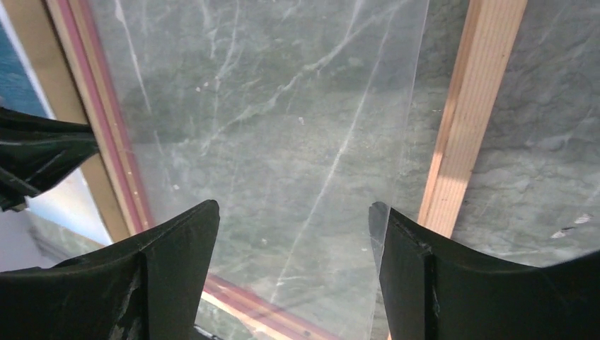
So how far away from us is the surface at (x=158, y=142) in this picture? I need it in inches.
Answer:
Approximately 12 in
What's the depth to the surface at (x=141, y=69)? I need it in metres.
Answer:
Approximately 0.26 m
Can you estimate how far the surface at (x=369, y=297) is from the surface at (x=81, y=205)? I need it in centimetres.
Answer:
Approximately 44 cm
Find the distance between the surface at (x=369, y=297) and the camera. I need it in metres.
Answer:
Approximately 0.25 m
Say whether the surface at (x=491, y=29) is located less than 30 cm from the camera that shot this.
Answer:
Yes
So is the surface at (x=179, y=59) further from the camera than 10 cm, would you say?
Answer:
Yes
